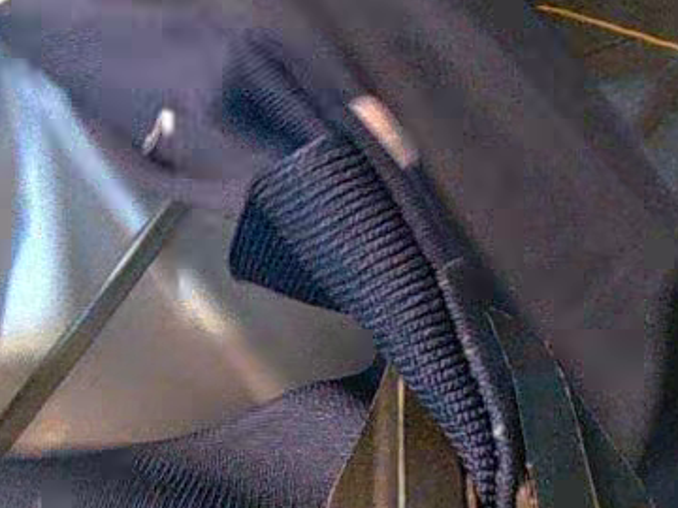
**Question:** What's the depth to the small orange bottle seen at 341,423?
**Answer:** not in frame

**Question:** Distance of the point at 437,424 from the lens?
**Answer:** about 7.7 centimeters

**Question:** distance camera the point at 319,403
**Answer:** about 11.8 centimeters

**Question:** At which pixel can you see a ribbed hem, and how far away, in cm?
**Answer:** 366,256, 8.0 centimeters

